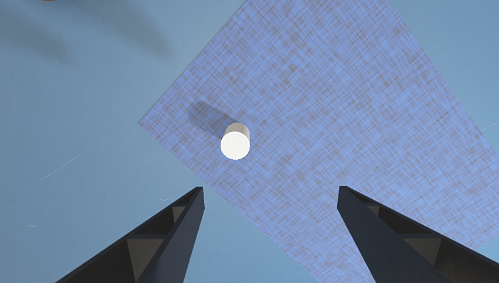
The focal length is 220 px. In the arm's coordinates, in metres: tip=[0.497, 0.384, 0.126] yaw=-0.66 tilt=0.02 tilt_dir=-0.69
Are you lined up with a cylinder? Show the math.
Cylinder: pixel (235, 141)
Spot straight below the gripper: (259, 136)
Error right in the picture ≈ -0.026 m
Error up in the picture ≈ 0.007 m (measured in the arm's xy plane; from this camera angle, the point appears below the landing spot)
Picture right, in the arm's axes = (cos(yaw), sin(yaw)) = (cos(-0.66), sin(-0.66)) = (0.790, -0.613)
Picture up, in the arm's axes = (-sin(yaw), cos(yaw)) = (0.613, 0.790)
Move = error right × picture right + error up × picture up = -0.026 × (0.790, -0.613) + 0.007 × (0.613, 0.790) = (-0.016, 0.021) m
Goal = tip + move = (0.497, 0.384) + (-0.016, 0.021) = (0.481, 0.405) m
Distance to move = √((-0.016)² + 0.021²) = 0.026 m
Lined up (within 0.02 m)? 0.026 ≥ 0.02, so no
